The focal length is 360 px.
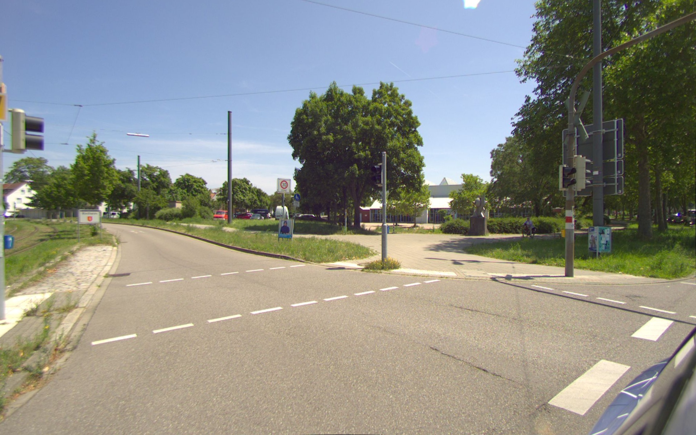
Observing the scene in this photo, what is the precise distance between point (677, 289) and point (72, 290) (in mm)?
12738

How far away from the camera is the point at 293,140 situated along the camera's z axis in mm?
32178

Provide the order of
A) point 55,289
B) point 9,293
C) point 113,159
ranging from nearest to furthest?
point 9,293
point 55,289
point 113,159

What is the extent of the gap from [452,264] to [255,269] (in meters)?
5.81

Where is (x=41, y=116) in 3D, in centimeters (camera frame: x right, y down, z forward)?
(-463, -143, 553)

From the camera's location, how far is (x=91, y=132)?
2357 centimetres

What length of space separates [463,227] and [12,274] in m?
27.7

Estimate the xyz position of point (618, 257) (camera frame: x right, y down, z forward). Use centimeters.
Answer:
(900, 138, 1176)

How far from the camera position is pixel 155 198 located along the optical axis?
66593 millimetres

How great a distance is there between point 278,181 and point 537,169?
55.1 ft

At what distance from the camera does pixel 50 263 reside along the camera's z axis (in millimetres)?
10001

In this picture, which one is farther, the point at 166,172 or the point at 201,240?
the point at 166,172

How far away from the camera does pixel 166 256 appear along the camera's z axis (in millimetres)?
13441

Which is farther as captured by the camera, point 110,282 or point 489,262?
point 489,262

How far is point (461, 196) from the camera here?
70544 millimetres

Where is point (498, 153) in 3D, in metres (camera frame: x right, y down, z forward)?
(19.49, -7.27, 45.08)

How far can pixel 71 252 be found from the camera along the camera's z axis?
13.6 meters

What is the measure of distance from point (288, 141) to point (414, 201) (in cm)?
3995

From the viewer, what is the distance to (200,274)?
9239 millimetres

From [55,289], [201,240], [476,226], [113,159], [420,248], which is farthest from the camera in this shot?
[476,226]

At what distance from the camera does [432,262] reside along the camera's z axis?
11194 millimetres

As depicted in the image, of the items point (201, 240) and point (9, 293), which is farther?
point (201, 240)

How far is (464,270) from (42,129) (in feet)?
30.8
